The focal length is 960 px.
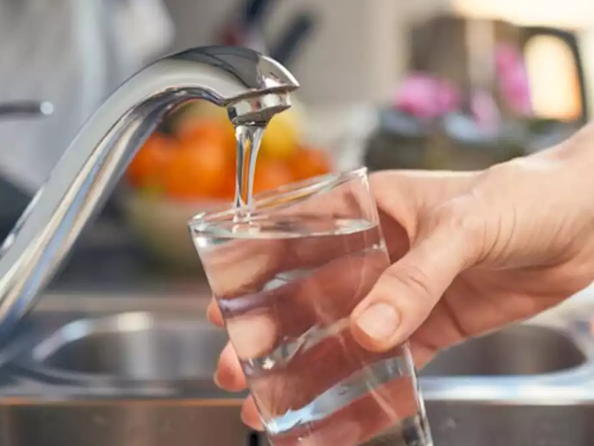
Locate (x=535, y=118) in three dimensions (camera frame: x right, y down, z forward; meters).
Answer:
(0.32, -0.14, 1.30)

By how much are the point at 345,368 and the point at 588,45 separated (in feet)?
9.07

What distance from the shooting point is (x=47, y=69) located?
1.05m

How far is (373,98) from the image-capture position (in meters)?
2.03

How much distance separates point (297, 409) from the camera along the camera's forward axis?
0.41 m

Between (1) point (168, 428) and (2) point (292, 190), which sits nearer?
(2) point (292, 190)

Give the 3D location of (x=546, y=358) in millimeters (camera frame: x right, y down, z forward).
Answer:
(199, 108, 770)

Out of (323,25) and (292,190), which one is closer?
(292,190)

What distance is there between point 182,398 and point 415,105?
741 millimetres

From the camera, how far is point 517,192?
510 millimetres

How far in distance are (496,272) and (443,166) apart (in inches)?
20.0

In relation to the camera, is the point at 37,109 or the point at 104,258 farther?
the point at 104,258

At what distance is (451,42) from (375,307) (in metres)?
1.52

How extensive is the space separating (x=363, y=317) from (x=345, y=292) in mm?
16

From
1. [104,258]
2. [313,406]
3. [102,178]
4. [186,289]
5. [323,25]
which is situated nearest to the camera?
[313,406]

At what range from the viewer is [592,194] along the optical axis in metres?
0.55

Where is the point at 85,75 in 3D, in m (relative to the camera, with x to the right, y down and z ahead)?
(-0.23, -0.16, 1.06)

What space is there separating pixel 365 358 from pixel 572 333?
14.8 inches

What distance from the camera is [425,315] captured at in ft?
1.38

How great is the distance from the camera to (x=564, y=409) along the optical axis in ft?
1.84

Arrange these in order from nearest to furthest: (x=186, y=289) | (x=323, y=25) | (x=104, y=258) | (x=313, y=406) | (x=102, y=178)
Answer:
(x=313, y=406), (x=102, y=178), (x=186, y=289), (x=104, y=258), (x=323, y=25)

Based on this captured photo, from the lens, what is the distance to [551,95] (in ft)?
9.40

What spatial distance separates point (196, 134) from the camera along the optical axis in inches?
43.2
